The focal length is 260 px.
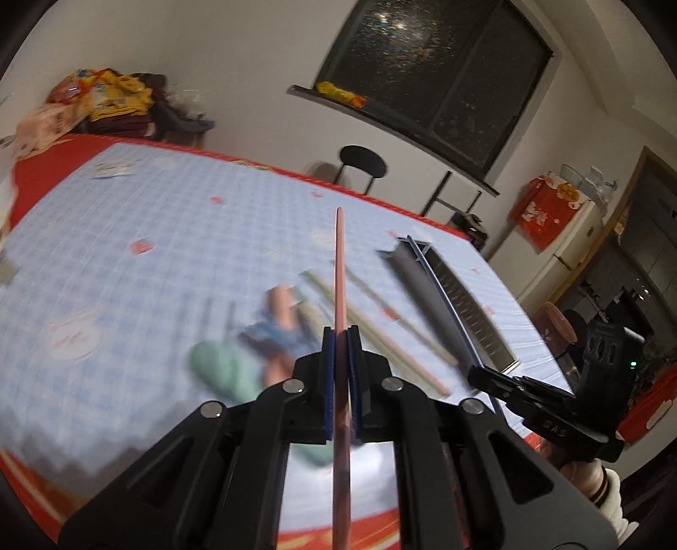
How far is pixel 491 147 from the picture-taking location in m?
1.528

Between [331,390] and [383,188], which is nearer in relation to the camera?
[331,390]

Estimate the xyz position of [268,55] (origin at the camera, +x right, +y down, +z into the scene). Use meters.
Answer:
(-0.318, -0.983, 0.850)

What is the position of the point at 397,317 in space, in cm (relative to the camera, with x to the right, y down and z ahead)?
(7.8, 6.0, 33.6)

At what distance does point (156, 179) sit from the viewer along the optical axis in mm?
338

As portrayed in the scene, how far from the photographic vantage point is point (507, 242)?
1.750 m

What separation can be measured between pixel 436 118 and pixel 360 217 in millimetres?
1282

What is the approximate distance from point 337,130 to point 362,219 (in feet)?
2.913

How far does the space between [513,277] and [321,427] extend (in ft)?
6.811

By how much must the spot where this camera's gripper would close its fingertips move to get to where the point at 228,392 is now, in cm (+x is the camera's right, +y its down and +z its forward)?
(-8.2, 5.6, 3.8)

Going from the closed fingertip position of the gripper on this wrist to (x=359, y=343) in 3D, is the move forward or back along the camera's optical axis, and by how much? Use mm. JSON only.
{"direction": "back", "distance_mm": 25}

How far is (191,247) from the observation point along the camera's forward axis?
0.887ft

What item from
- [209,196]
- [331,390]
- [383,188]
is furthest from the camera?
[383,188]

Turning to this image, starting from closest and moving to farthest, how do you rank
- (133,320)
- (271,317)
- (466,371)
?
(133,320) → (271,317) → (466,371)

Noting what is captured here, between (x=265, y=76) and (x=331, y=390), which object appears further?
(x=265, y=76)

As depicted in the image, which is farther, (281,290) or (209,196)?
(209,196)

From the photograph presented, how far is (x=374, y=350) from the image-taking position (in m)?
0.272

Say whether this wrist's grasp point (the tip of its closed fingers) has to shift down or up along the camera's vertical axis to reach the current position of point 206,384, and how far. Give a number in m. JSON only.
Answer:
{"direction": "down", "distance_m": 0.053}

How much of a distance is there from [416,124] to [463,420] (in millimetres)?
1636

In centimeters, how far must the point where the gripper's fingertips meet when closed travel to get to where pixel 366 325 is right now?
17.1

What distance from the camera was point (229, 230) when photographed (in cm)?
32.5

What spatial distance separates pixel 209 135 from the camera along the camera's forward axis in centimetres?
102.6

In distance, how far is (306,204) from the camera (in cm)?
47.9

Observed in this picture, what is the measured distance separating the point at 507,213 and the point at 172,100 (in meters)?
2.326

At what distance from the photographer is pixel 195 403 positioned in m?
0.155

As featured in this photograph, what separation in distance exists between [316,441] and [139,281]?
237mm

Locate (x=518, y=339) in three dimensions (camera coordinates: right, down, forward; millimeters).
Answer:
(380, 144, 441)
